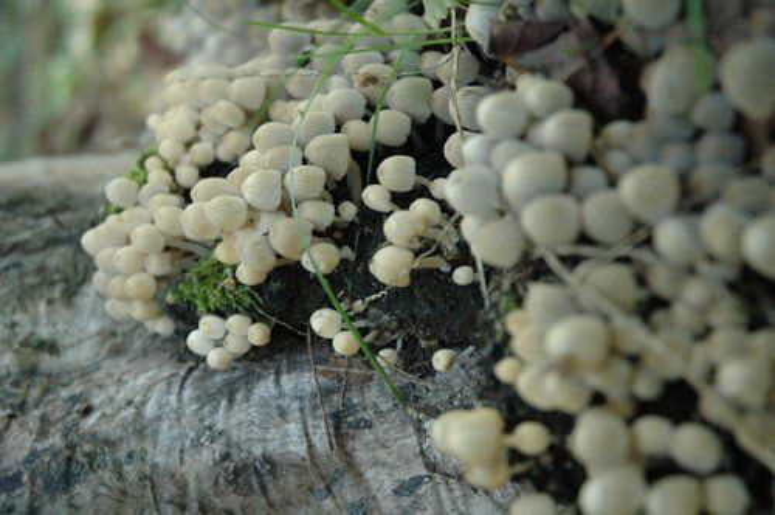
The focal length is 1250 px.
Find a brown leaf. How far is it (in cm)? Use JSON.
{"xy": [563, 59], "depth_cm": 19.5}
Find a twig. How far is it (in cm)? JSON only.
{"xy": [320, 391], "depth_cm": 22.7}
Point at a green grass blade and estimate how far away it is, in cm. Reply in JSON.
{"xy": [313, 262], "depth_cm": 21.2}
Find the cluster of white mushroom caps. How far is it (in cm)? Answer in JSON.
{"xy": [228, 338], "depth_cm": 23.1}
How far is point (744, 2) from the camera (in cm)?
18.2
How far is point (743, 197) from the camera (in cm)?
17.5
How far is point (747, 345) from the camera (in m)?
0.173
